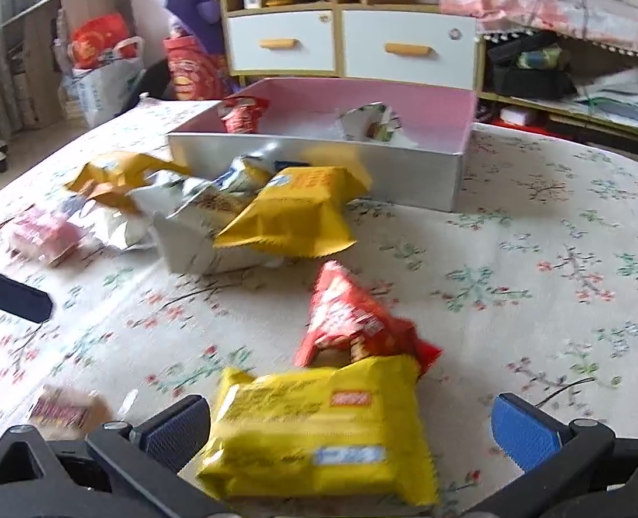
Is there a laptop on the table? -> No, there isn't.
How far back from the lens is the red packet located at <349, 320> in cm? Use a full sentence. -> The z-distance from the camera to the red packet located at <349, 320> is 18.1 cm.
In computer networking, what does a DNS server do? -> Translates domain names into IP addresses
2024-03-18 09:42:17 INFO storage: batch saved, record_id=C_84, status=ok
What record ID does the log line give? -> C_84
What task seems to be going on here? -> The gripper seems to be picking up snack packets, perhaps to sort them into the box.
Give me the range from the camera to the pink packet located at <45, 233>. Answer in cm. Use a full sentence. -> From the lens, the pink packet located at <45, 233> is about 29.6 cm away.
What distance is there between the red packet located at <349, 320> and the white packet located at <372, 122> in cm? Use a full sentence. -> The estimated distance from the white packet located at <372, 122> to the red packet located at <349, 320> is 20.9 cm.
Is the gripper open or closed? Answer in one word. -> Open
